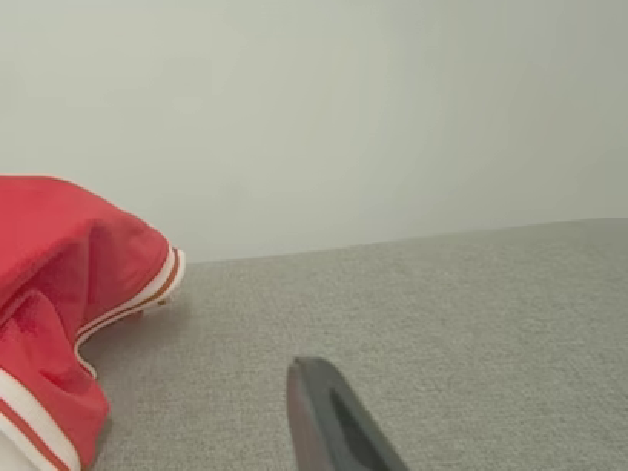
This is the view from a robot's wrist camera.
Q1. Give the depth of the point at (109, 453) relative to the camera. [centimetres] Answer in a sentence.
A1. Along the camera's viewing axis, the point at (109, 453) is 27.8 centimetres out.

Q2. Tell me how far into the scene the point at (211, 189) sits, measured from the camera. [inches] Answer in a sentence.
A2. From the viewpoint of this photo, the point at (211, 189) is 24.8 inches away.

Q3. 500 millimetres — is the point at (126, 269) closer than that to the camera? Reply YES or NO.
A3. YES

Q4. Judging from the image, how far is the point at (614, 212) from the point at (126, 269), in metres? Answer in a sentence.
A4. The direct distance between the point at (614, 212) and the point at (126, 269) works out to 0.500 metres.

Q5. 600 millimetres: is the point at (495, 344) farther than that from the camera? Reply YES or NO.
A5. NO

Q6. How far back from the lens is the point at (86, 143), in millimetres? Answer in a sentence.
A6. The estimated depth of the point at (86, 143) from the camera is 599 millimetres.

